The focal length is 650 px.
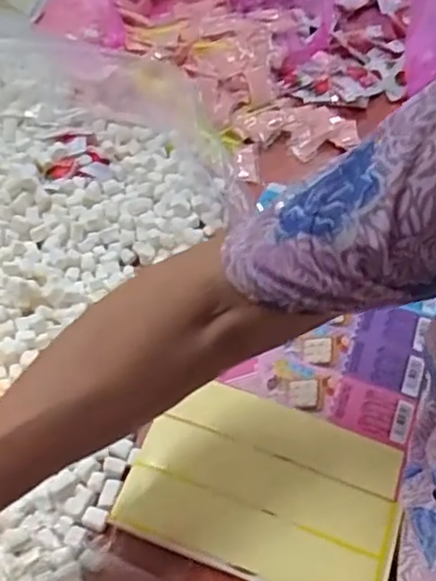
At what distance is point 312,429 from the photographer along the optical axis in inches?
17.84

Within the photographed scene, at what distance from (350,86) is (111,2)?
284mm

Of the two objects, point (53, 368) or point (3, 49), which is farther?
point (3, 49)

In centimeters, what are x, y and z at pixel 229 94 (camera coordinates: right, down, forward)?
(1.0, -19.9, 69.1)

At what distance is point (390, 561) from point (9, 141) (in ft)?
1.621

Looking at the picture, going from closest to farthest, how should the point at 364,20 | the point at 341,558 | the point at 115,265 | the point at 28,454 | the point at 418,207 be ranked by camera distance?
the point at 418,207 < the point at 28,454 < the point at 341,558 < the point at 115,265 < the point at 364,20

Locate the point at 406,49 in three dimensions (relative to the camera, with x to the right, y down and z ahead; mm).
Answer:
(197, -252, 725)

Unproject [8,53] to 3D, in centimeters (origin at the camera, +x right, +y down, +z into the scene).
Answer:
(-20.3, -22.7, 63.5)

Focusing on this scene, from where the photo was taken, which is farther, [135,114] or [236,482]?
[135,114]

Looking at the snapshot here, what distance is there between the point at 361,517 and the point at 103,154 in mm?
403

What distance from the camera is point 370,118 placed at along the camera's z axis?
2.288 feet

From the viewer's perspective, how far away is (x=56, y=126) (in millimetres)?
645

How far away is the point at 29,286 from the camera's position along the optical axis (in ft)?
1.653

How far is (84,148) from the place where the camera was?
62.9 centimetres

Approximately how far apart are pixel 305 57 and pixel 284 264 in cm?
49.5

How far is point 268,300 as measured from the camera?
0.319 m

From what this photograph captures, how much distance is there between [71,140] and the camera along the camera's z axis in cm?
63.4

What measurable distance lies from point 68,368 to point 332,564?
21.2 cm

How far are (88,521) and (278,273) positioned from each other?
0.716 ft

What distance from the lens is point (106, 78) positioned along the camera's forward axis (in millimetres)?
661

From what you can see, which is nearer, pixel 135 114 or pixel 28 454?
pixel 28 454

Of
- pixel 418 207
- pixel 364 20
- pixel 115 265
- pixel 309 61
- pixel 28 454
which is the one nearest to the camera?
pixel 418 207

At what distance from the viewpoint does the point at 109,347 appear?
12.51 inches
